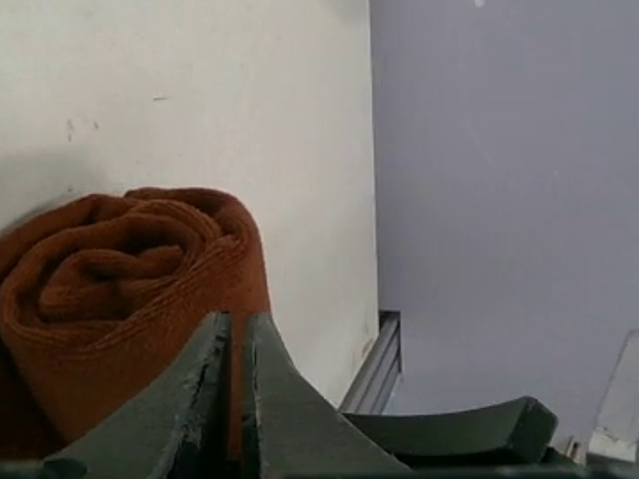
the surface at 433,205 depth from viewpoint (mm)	736
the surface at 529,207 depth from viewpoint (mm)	708
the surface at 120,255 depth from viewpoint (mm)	197
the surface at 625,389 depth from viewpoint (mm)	142
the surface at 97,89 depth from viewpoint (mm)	245
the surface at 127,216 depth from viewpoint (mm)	209
